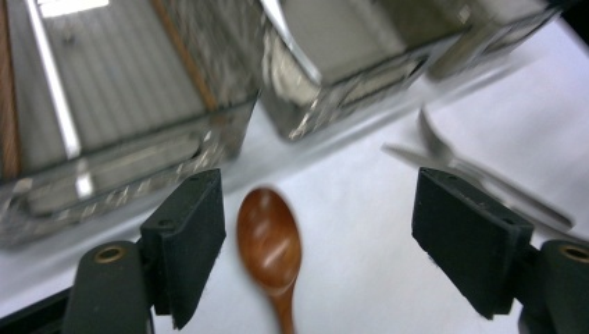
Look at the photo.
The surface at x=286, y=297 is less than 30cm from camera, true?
Yes.
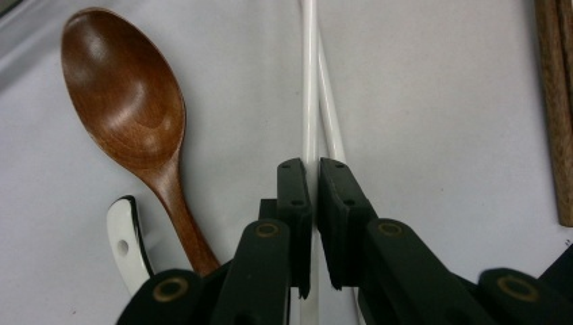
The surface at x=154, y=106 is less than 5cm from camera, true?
No.
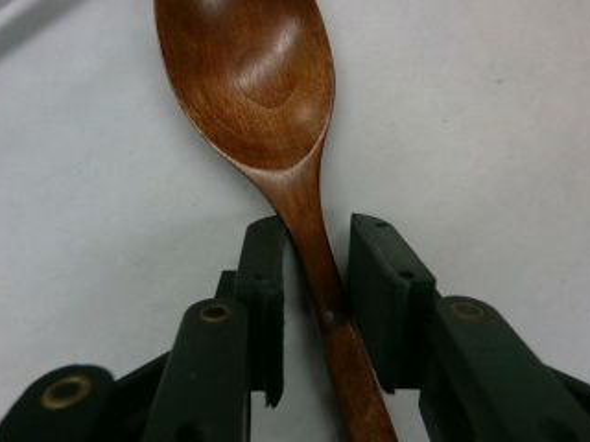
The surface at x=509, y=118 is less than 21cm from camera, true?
Yes.
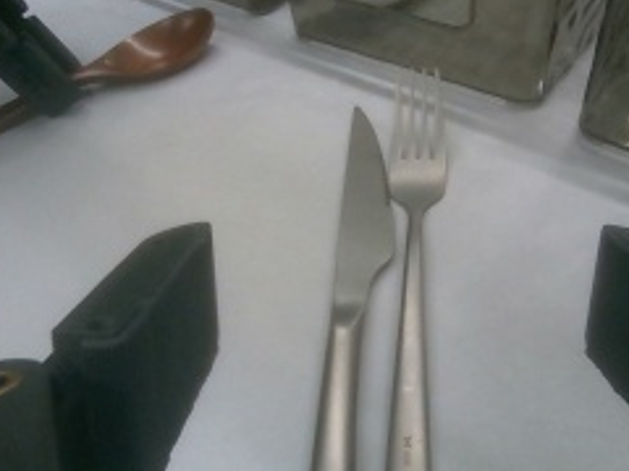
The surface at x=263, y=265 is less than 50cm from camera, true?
Yes.
